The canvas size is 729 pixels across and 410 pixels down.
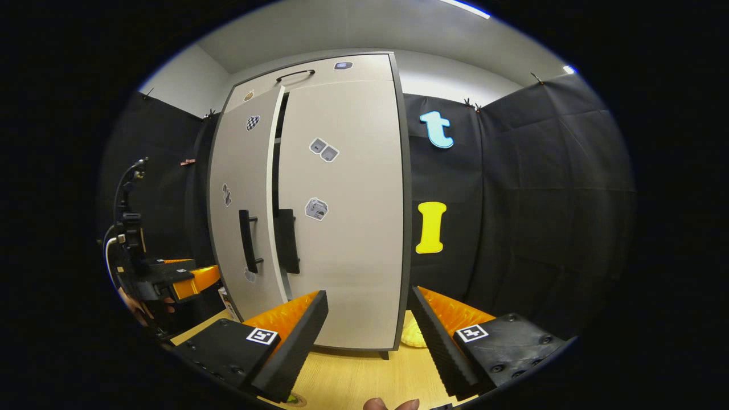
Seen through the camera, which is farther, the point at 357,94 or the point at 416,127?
the point at 416,127

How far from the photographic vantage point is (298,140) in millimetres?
329

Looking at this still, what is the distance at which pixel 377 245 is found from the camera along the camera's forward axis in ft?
1.12

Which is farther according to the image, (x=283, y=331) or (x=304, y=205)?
(x=304, y=205)

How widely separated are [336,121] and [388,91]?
0.477 ft

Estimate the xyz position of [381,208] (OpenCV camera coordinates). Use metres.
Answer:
(0.030, -0.003, 0.337)

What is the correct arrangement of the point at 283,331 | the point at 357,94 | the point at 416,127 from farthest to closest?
the point at 416,127 > the point at 357,94 > the point at 283,331

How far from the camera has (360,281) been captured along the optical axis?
345 mm

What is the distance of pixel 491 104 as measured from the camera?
2.646ft

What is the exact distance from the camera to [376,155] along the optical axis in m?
0.33

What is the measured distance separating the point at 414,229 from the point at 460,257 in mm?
387

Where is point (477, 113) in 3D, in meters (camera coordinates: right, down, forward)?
(0.809, -0.788, 0.963)

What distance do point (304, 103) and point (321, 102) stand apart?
0.04 m

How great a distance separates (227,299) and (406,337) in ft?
2.24

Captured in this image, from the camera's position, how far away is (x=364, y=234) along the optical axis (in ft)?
1.11

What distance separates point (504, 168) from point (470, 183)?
25.1cm

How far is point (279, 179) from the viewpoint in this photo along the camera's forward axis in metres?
0.33

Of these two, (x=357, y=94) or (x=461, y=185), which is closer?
(x=357, y=94)

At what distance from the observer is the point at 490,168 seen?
0.92 m

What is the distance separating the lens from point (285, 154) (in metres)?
0.33

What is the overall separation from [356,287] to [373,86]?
1.654 ft

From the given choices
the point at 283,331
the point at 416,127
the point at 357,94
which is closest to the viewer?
the point at 283,331

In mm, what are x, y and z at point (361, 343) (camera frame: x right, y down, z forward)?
(-10, 405, 364)
